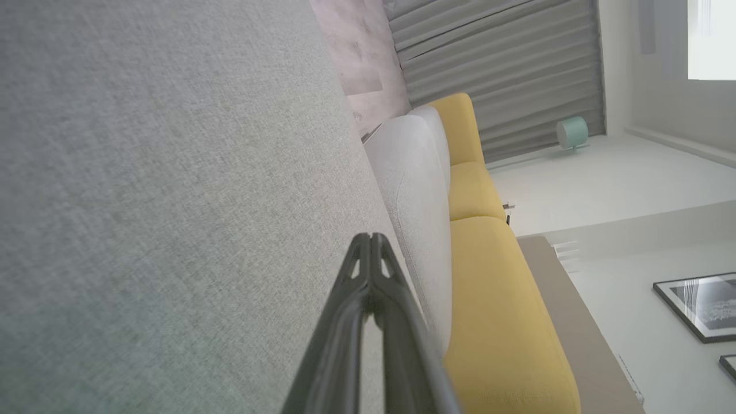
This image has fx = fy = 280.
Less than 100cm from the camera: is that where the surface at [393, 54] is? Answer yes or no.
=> No.
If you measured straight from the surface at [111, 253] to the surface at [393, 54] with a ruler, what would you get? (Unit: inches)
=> 133.5in.
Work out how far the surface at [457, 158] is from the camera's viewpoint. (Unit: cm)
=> 275.2cm.
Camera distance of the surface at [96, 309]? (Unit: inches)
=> 3.4in.
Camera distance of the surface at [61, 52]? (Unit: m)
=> 0.089m.
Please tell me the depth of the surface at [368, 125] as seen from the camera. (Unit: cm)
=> 169.1cm.
